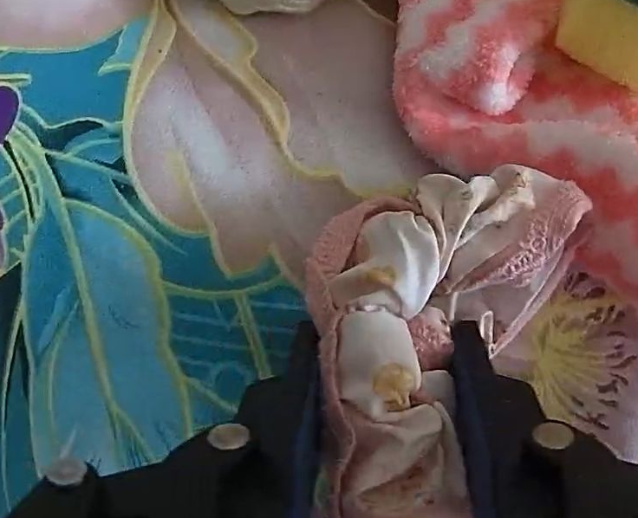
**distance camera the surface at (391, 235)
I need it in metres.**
0.106 metres

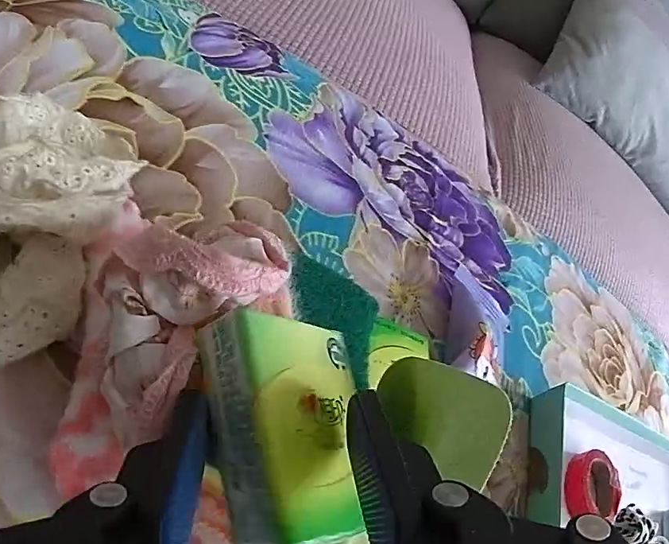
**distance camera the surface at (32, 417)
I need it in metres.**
0.149 metres

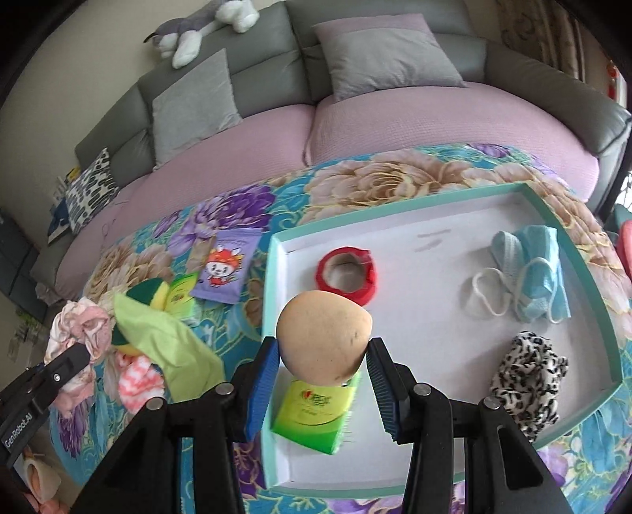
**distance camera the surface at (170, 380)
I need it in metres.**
0.210 metres

